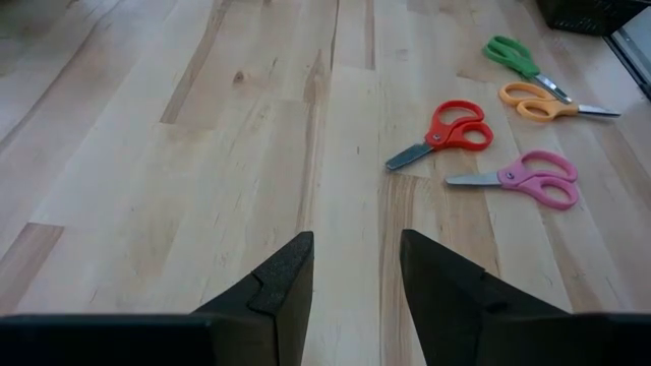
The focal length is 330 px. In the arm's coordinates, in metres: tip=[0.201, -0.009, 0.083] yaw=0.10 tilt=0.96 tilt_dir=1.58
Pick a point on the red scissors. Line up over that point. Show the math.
Red scissors: pixel (444, 136)
Where the gripper would land: (324, 315)
Error right in the picture ≈ 0.099 m
Error up in the picture ≈ 0.147 m
Picture right, in the arm's axes = (cos(yaw), sin(yaw)) = (cos(0.10), sin(0.10)) = (0.995, 0.100)
Picture up, in the arm's axes = (-sin(yaw), cos(yaw)) = (-0.100, 0.995)
Move = error right · picture right + error up · picture up = 0.099 · (0.995, 0.100) + 0.147 · (-0.100, 0.995) = (0.084, 0.156) m
Goal = tip + move = (0.201, -0.009) + (0.084, 0.156) = (0.285, 0.147) m
Distance to move = √(0.084² + 0.156²) = 0.177 m
Lined up already (within 0.02 m)? 0.177 ≥ 0.02, so no
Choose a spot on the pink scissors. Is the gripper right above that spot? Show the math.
Pink scissors: pixel (516, 178)
Where the gripper would land: (324, 315)
Error right in the picture ≈ 0.154 m
Error up in the picture ≈ 0.109 m
Picture right, in the arm's axes = (cos(yaw), sin(yaw)) = (cos(0.10), sin(0.10)) = (0.995, 0.100)
Picture up, in the arm's axes = (-sin(yaw), cos(yaw)) = (-0.100, 0.995)
Move = error right · picture right + error up · picture up = 0.154 · (0.995, 0.100) + 0.109 · (-0.100, 0.995) = (0.142, 0.124) m
Goal = tip + move = (0.201, -0.009) + (0.142, 0.124) = (0.343, 0.115) m
Distance to move = √(0.142² + 0.124²) = 0.189 m
Lined up (within 0.02 m)? 0.189 ≥ 0.02, so no
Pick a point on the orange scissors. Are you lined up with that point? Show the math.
Orange scissors: pixel (541, 103)
Where the gripper would land: (324, 315)
Error right in the picture ≈ 0.215 m
Error up in the picture ≈ 0.207 m
Picture right, in the arm's axes = (cos(yaw), sin(yaw)) = (cos(0.10), sin(0.10)) = (0.995, 0.100)
Picture up, in the arm's axes = (-sin(yaw), cos(yaw)) = (-0.100, 0.995)
Move = error right · picture right + error up · picture up = 0.215 · (0.995, 0.100) + 0.207 · (-0.100, 0.995) = (0.193, 0.227) m
Goal = tip + move = (0.201, -0.009) + (0.193, 0.227) = (0.394, 0.218) m
Distance to move = √(0.193² + 0.227²) = 0.298 m
Lined up (within 0.02 m)? 0.298 ≥ 0.02, so no
